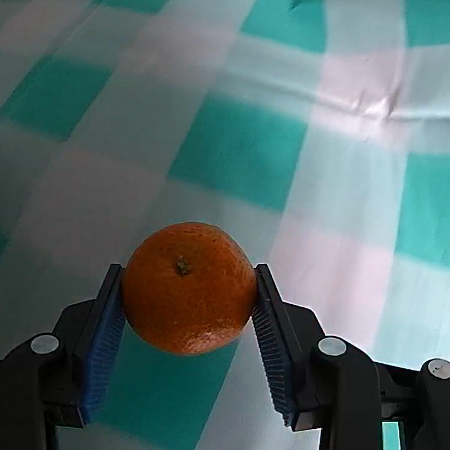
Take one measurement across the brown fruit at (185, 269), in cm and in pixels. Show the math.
True size ~ 4.0 cm
Opposite edges: (177, 224), (200, 353)
Size in the image = sqrt((200 - 177)**2 + (353 - 224)**2) = 131 px
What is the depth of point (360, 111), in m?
0.187
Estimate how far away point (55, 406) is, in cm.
6.1
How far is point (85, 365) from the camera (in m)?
0.071
